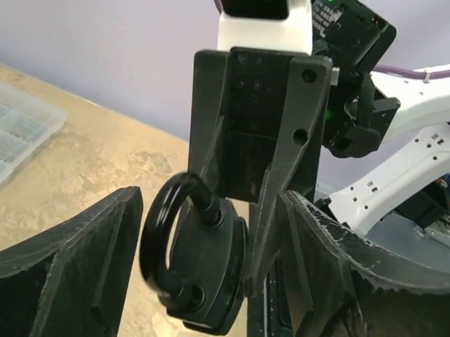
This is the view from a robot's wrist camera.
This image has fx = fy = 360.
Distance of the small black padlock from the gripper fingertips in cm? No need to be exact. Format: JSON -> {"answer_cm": 4}
